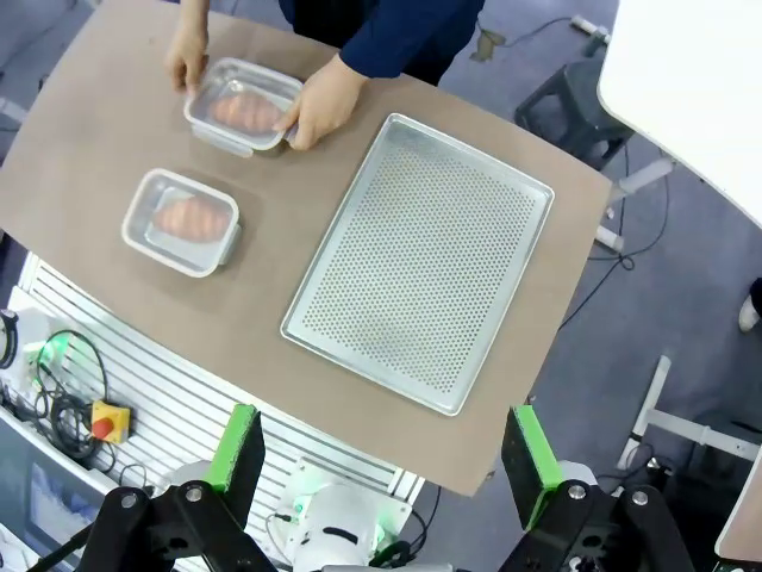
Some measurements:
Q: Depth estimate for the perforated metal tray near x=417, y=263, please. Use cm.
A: Seen from the camera, the perforated metal tray near x=417, y=263 lies at a depth of 66.9 centimeters.
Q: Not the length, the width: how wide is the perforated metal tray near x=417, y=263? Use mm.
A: The span of the perforated metal tray near x=417, y=263 from edge to edge is 309 millimeters.
